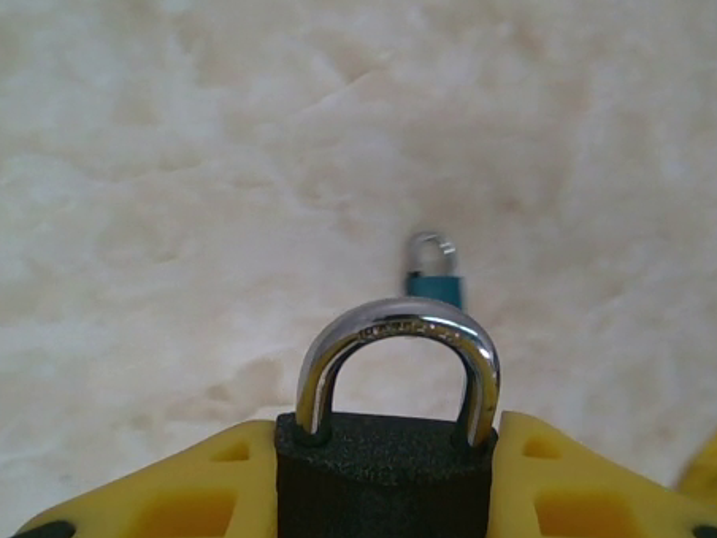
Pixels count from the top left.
Query: Let me know whether pixel x=73, y=459 is farther from the camera than 7.2 in.
Result: yes
Query: Guess how far pixel x=364, y=484 is from the lens. [inches] Answer in a sentence.
Result: Pixel x=364, y=484 is at a depth of 3.1 in.
Query: How far away does pixel x=430, y=122 sit from the point where this was shot, in inches? Answer in a sentence.
Result: From the viewpoint of this photo, pixel x=430, y=122 is 15.5 in away.
Query: For pixel x=214, y=405 and pixel x=454, y=156, which is farther from the camera? Answer in a sentence.
Result: Between pixel x=214, y=405 and pixel x=454, y=156, the object deeper in the scene is pixel x=454, y=156.
Query: Say how far pixel x=194, y=48 is from pixel x=454, y=156. [inches] Answer in a sentence.
Result: distance from pixel x=194, y=48 to pixel x=454, y=156 is roughly 6.8 in
Query: how far between pixel x=378, y=399 and pixel x=214, y=405
[inches] Answer in a sentence.
Result: Measured in 3D, the distance from pixel x=378, y=399 to pixel x=214, y=405 is 3.6 in.
Query: dist pixel x=73, y=459 to pixel x=430, y=122, in inches? Answer in a sentence.
Result: The vector from pixel x=73, y=459 to pixel x=430, y=122 has a length of 10.7 in.
